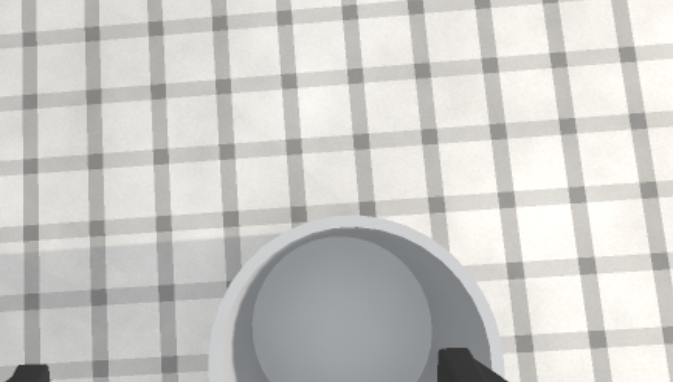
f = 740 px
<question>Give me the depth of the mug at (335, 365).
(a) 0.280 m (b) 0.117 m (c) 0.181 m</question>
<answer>(a) 0.280 m</answer>
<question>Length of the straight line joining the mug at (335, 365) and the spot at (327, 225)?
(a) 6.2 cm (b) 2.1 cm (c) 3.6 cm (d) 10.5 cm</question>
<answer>(d) 10.5 cm</answer>
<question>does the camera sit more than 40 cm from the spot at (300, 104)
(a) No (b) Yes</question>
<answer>(a) No</answer>
